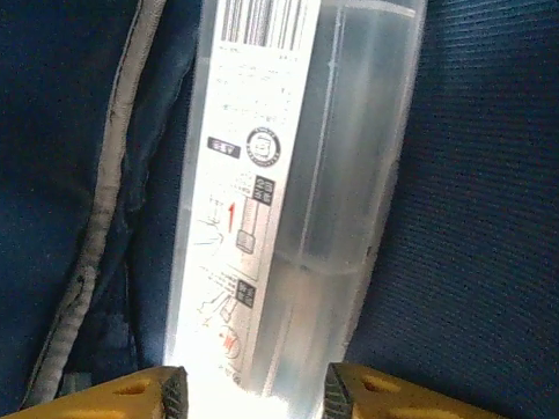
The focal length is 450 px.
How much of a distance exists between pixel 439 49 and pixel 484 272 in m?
0.037

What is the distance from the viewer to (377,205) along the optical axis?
0.086 metres

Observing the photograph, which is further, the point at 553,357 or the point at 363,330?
the point at 363,330

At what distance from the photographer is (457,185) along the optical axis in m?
0.074

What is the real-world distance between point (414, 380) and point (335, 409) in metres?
0.016

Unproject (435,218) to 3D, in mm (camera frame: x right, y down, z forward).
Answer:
(26, 2, 78)

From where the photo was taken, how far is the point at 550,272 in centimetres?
6.5

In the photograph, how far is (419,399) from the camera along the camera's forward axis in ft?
0.244

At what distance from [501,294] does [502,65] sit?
0.112ft

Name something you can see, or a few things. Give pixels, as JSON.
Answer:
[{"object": "translucent pencil case", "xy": [291, 178]}]

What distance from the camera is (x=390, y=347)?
8.6cm

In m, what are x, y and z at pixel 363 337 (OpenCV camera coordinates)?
(0.017, 0.026, 0.091)

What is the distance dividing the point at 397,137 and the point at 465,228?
0.81 inches

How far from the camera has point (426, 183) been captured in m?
0.079

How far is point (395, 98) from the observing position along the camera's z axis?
8.2 centimetres

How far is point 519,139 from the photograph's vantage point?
6.7 centimetres

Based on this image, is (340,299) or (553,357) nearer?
(553,357)
